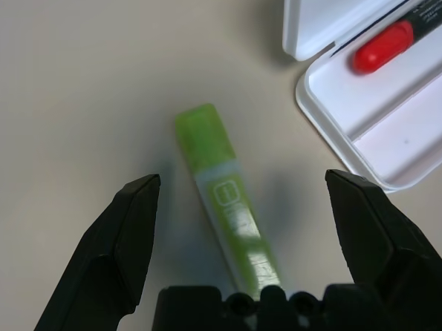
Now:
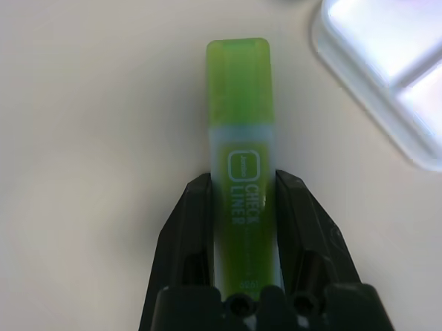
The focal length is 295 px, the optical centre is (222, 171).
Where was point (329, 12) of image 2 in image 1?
[310, 82]
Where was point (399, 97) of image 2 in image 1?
[353, 142]
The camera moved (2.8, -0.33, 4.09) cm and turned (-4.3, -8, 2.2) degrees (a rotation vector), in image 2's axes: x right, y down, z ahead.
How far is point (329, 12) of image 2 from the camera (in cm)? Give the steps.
In image 1: (310, 82)
Lens distortion: small
Without the rotation = (310, 82) rotated by (4.3, 8, -2.2) degrees = (356, 47)
Parallax in y = 47 - 12 = 35 px
Pixels from centre = 47 - 171 = -124 px
Depth = (focal length * move down - pixels from centre * move ahead) / parallax = (295 * (-0.33) - (-124) * 4.09) / 35 = (-97.35 - (-507.16)) / 35 = 409.81 / 35 = 11.7 cm
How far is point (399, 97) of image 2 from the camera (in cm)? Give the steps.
In image 1: (353, 142)
Lens distortion: small
Without the rotation = (353, 142) rotated by (4.3, 8, -2.2) degrees = (406, 110)
Parallax in y = 110 - 97 = 13 px
Pixels from centre = 110 - 171 = -61 px
Depth = (focal length * move down - pixels from centre * move ahead) / parallax = (295 * (-0.33) - (-61) * 4.09) / 13 = (-97.35 - (-249.49)) / 13 = 152.14 / 13 = 11.7 cm
